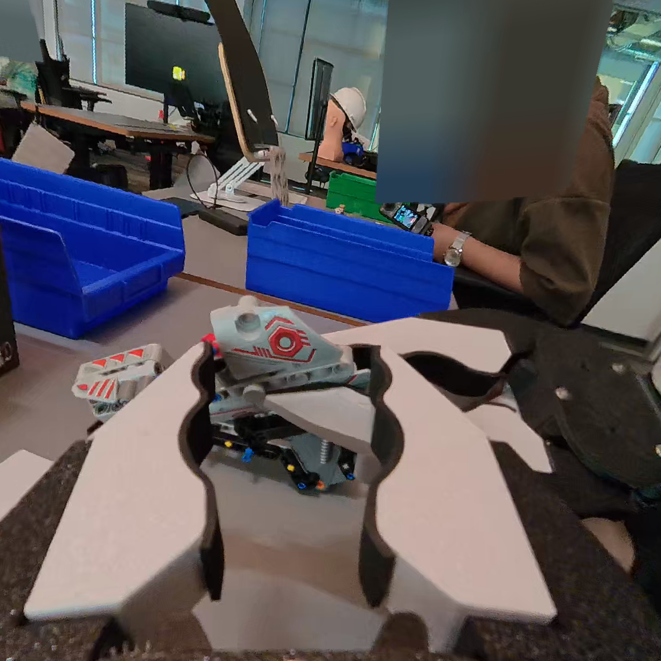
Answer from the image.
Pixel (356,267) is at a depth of 60.3 cm.
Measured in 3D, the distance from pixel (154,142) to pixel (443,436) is 374.3 cm.
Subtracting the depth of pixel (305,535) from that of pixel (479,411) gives -9.4 cm.
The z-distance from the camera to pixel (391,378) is 11.8 cm.
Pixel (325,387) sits 15.1 cm from the camera.
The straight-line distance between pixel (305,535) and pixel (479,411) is 15.3 cm.
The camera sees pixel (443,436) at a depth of 9.5 cm.
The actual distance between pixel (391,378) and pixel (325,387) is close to 3.9 cm.
